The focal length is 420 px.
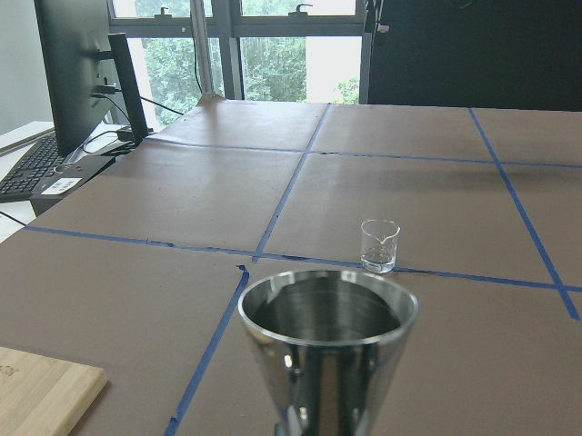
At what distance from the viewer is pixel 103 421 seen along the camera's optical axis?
1.273 feet

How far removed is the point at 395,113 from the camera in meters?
1.18

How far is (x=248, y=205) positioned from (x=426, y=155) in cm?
42.4

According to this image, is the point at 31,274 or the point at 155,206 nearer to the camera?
the point at 31,274

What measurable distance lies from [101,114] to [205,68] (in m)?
0.35

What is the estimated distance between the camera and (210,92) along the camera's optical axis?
129.8cm

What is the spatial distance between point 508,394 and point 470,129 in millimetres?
797

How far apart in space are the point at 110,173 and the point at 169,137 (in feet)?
0.75

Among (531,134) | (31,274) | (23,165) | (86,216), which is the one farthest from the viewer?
(23,165)

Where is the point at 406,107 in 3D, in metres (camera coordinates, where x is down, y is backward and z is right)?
(-0.329, -1.233, 0.336)

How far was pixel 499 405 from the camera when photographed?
1.288 ft

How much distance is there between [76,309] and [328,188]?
462mm

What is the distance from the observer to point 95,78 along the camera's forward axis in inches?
39.53

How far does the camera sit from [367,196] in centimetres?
75.9

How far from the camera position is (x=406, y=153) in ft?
3.05

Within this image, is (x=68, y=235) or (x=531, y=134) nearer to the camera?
(x=68, y=235)

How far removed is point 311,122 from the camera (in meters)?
1.14

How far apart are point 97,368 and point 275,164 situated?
56.5 centimetres

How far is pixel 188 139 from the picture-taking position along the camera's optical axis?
1.04 m

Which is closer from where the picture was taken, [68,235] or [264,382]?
[264,382]

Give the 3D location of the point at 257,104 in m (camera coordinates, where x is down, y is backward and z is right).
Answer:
(-0.353, -1.290, -0.103)

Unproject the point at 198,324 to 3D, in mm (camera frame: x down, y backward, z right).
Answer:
(122, -493, -108)

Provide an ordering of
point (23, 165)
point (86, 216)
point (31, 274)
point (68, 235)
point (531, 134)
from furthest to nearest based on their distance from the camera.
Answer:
point (23, 165) → point (531, 134) → point (86, 216) → point (68, 235) → point (31, 274)
